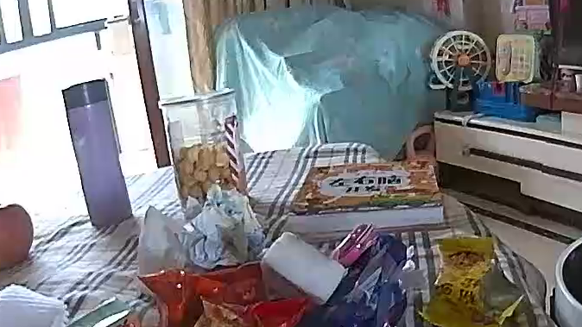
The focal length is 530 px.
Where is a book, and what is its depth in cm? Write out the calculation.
Position in the image: (389, 195)
Opposite edges: (291, 205), (439, 191)
Size in pixels = √((439 - 291)² + (205 - 191)²) = 149 px
Physical size ≈ 16.1 cm
Depth = focal length × physical size / size in pixels = 530 × 16.1 / 149 = 57.3 cm
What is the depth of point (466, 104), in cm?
202.3
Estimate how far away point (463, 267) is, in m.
0.35
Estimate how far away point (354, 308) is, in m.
0.32
